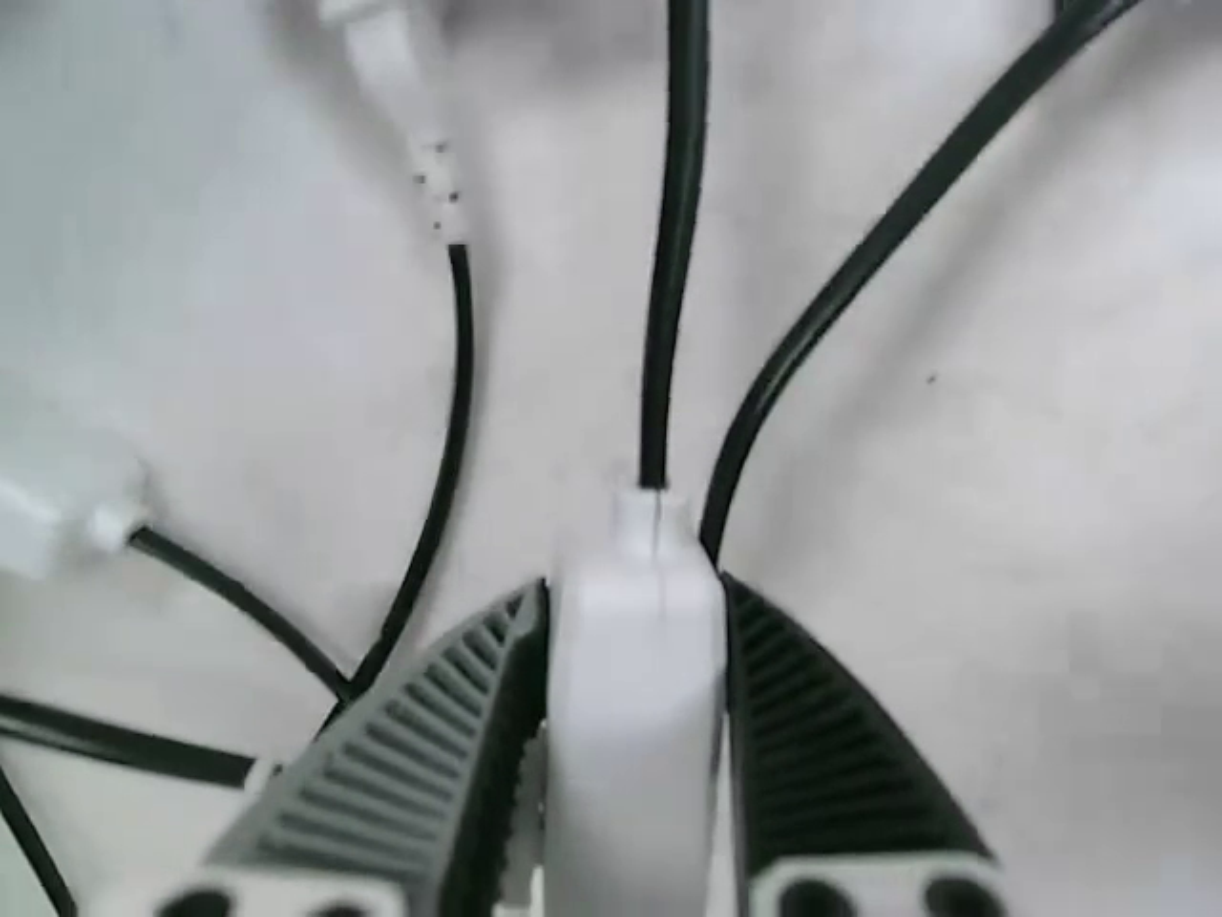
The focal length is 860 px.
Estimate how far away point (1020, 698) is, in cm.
15.7
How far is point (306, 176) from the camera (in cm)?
13.7
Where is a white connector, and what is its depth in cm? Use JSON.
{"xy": [638, 606], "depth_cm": 10.8}
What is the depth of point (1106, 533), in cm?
14.5
